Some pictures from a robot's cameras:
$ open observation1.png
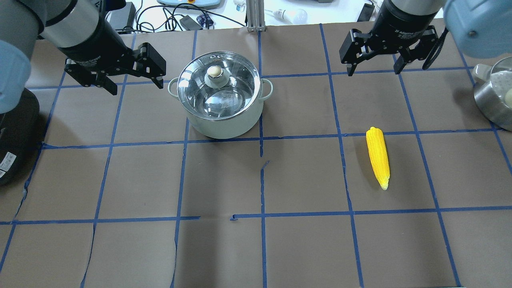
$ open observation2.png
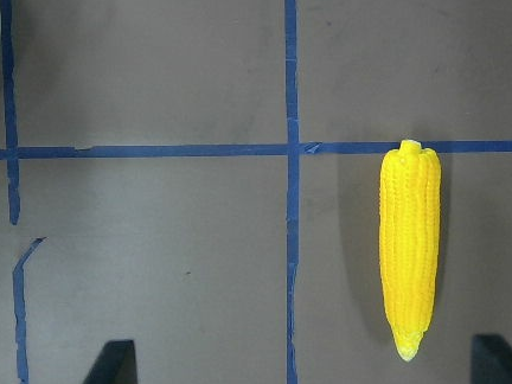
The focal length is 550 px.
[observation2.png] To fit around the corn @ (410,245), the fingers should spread 2 inches.
